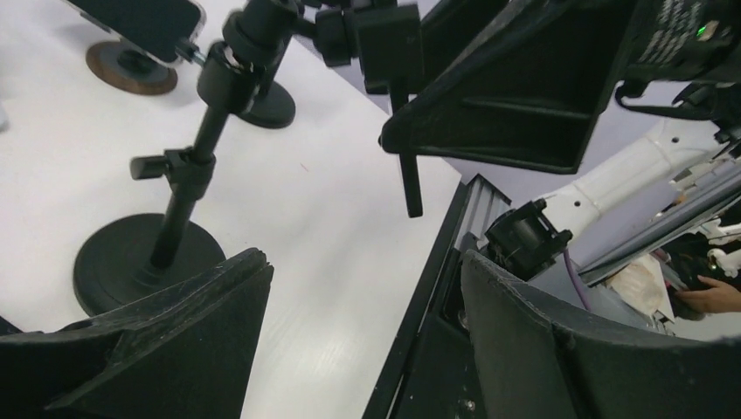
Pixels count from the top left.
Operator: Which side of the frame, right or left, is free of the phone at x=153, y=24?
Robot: right
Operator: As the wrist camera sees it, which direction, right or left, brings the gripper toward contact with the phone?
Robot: left
